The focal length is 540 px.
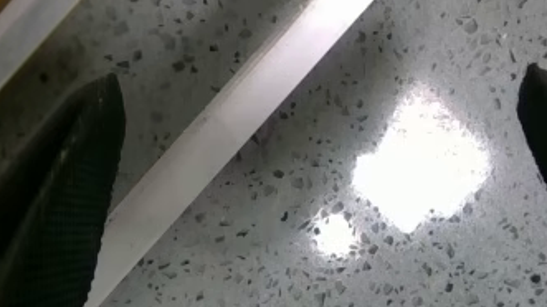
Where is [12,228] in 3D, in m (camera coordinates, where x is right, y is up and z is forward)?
(-0.040, -0.012, 0.084)

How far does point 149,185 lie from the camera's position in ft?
0.417

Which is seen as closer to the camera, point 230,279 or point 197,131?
point 197,131

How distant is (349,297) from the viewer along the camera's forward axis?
182mm

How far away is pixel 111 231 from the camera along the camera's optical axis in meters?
0.129

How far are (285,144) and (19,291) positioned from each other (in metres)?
0.103

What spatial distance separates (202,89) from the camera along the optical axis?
16.2cm

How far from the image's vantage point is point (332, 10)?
4.75 inches

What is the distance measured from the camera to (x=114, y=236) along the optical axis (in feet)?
0.425

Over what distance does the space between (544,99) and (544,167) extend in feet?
0.046

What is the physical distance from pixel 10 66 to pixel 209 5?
5.8cm

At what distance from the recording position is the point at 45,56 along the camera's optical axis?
0.508 feet

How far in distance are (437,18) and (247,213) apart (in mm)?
86

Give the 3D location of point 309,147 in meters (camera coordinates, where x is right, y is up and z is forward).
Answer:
(0.012, 0.002, 0.170)

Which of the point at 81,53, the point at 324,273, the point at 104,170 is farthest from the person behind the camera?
the point at 324,273

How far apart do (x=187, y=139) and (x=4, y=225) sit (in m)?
0.049

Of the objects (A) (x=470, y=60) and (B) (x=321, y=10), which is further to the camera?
(A) (x=470, y=60)

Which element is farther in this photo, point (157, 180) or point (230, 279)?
point (230, 279)

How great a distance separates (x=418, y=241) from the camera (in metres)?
0.181

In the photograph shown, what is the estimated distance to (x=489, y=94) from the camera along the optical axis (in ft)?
0.567

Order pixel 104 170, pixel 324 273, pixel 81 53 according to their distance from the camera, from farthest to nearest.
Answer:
1. pixel 324 273
2. pixel 81 53
3. pixel 104 170

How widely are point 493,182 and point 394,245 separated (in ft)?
0.130

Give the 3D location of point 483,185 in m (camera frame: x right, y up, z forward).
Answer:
(0.070, -0.011, 0.179)
